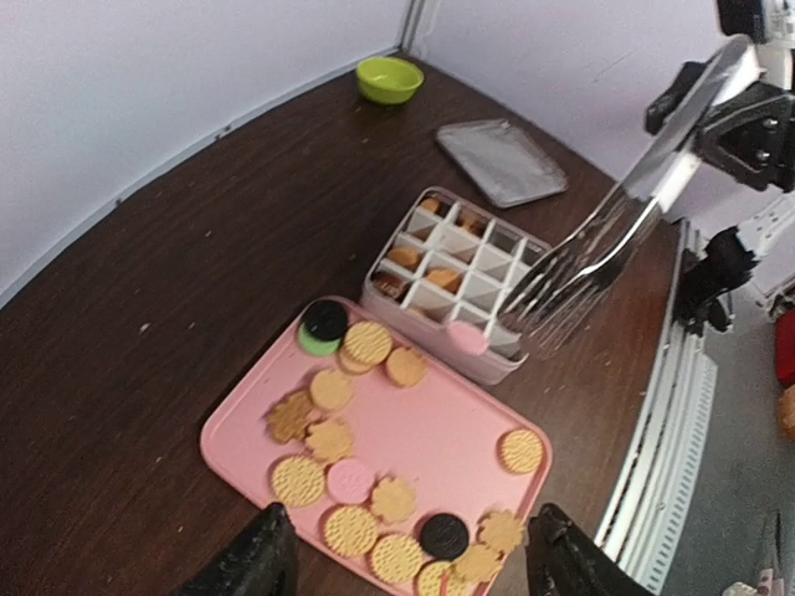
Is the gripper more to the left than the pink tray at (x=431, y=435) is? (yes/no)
yes
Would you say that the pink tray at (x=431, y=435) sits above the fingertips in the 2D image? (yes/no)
yes
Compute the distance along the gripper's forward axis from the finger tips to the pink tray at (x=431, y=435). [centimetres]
about 25.4cm
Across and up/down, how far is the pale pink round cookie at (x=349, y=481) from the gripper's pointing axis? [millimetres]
57mm left / 202mm down
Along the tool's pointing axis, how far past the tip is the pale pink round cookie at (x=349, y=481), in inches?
about 7.8in
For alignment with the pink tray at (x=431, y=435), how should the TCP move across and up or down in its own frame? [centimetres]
1.9cm right / 19.2cm down
